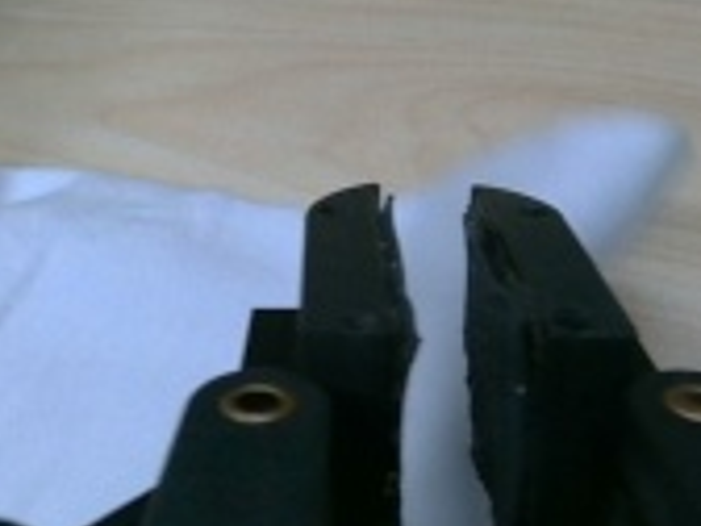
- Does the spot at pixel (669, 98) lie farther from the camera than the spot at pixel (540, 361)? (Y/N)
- Y
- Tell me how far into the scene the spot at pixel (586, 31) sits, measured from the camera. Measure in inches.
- About 8.2 in
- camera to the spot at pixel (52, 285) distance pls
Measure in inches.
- About 7.3 in
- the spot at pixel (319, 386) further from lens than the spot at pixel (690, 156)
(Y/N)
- N
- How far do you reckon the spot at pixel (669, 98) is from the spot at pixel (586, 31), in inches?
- About 1.1 in
